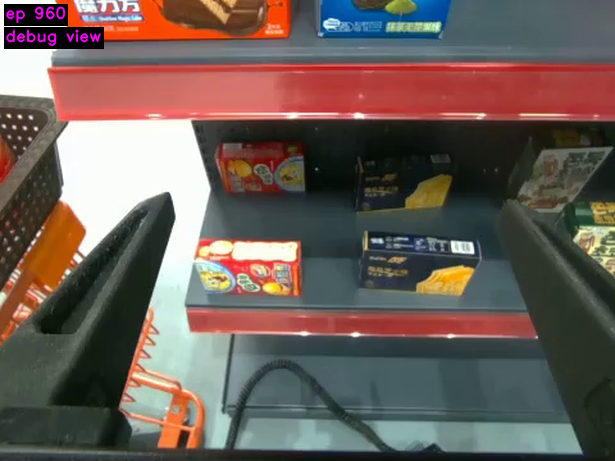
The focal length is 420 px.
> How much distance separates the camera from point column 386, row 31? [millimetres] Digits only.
306
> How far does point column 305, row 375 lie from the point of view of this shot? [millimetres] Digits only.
936
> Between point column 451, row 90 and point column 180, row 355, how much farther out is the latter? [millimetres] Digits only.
729
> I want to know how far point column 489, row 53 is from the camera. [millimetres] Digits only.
288
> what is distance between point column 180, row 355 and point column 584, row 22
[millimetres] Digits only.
993
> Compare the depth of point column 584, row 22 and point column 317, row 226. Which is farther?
point column 317, row 226
